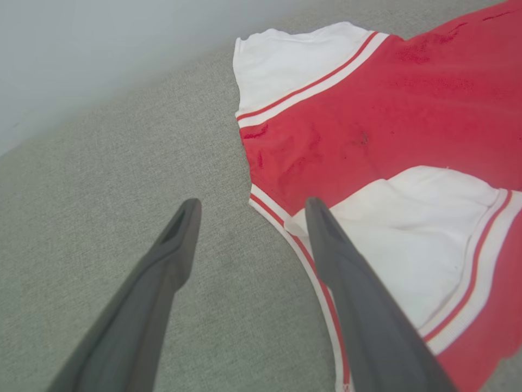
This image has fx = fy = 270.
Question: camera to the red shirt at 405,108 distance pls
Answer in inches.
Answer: It's about 9 inches away.

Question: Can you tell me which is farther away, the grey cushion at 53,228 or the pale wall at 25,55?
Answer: My answer is the pale wall.

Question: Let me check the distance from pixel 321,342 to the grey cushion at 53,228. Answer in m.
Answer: Around 0.26 meters.

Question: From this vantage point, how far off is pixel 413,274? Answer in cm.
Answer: Depth: 18 centimeters.

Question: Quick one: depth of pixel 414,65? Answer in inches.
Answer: Estimated at 10 inches.

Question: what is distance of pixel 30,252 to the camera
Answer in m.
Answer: Close to 0.24 meters.

